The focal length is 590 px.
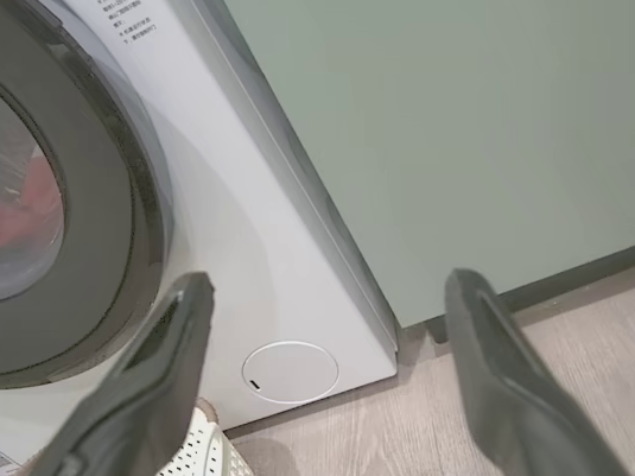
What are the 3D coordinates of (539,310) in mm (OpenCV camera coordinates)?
(289, 95, 746)

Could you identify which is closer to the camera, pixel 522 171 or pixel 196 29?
pixel 196 29

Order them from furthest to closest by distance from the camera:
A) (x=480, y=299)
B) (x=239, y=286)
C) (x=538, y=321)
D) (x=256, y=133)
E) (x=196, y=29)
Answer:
(x=538, y=321) > (x=239, y=286) > (x=256, y=133) > (x=196, y=29) > (x=480, y=299)

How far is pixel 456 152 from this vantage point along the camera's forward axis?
562 millimetres

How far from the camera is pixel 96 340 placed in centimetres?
61.4

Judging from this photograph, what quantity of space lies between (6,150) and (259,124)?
0.284m

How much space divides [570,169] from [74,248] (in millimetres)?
500

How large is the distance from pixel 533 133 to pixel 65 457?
1.816 ft

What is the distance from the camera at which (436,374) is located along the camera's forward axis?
74.2cm

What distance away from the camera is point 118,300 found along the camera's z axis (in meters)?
0.584

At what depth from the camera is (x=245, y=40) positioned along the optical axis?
1.697 ft

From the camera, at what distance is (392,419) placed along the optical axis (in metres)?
0.720

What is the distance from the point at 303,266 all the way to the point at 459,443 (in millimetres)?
271

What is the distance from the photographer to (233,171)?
55.0 centimetres

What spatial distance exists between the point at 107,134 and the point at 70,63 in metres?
0.062

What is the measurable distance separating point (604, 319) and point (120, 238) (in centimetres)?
56.0

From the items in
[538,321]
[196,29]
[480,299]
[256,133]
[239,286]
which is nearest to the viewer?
[480,299]

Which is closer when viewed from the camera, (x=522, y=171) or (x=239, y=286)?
(x=522, y=171)

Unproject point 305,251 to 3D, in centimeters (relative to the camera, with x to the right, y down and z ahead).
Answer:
(-1.2, 1.4, 60.9)

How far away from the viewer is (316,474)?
70.9cm

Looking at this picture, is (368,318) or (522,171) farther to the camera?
(368,318)

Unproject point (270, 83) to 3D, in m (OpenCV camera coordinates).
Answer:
(-0.042, -0.137, 0.519)

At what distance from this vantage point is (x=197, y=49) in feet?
1.598
